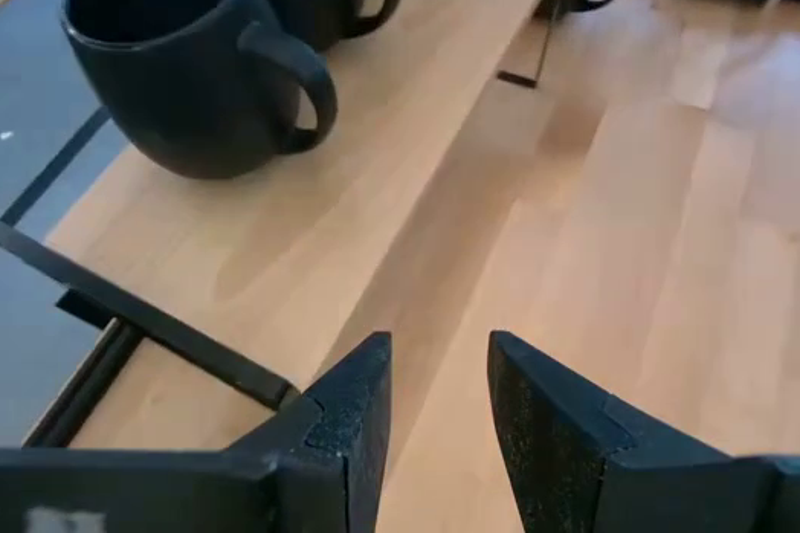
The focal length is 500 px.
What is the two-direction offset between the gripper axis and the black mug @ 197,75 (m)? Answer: Left: 0.096 m, up: 0.059 m
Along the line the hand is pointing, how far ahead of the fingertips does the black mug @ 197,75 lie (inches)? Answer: Roughly 5.3 in
